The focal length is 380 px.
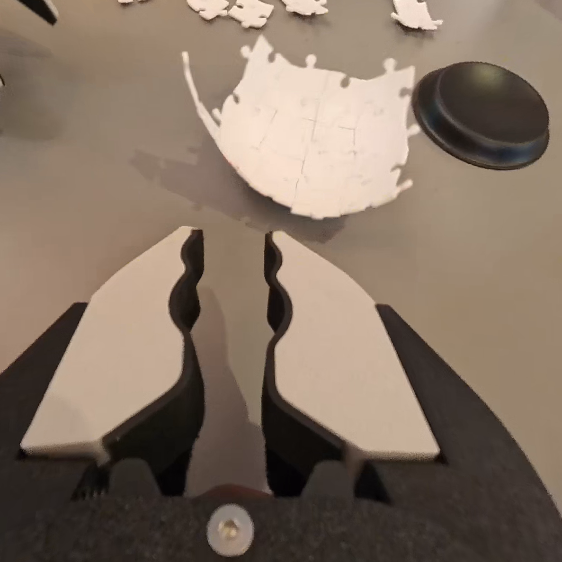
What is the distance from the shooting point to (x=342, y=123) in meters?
0.21

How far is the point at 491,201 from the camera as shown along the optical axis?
244 millimetres

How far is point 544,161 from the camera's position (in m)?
0.27

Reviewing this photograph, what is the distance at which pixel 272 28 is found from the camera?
27.3 cm

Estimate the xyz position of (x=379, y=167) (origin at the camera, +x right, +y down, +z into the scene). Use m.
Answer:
(0.048, -0.058, 0.199)

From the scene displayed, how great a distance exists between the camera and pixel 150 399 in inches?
2.67

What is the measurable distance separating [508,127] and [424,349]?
0.748 ft

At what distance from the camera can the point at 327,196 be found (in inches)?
7.53

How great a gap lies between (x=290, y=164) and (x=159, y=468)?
157mm

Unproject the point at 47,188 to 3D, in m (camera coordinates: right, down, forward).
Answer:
(-0.127, -0.051, 0.191)

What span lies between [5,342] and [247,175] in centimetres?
13.6

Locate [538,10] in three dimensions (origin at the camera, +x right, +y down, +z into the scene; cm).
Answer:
(20.8, -22.4, 33.5)

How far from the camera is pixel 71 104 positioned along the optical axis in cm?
21.5

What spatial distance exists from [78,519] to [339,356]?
0.05 metres

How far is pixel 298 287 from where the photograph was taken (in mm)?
100

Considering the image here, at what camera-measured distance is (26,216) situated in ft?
0.60

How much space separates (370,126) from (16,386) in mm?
197

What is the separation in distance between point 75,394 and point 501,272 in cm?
22.3
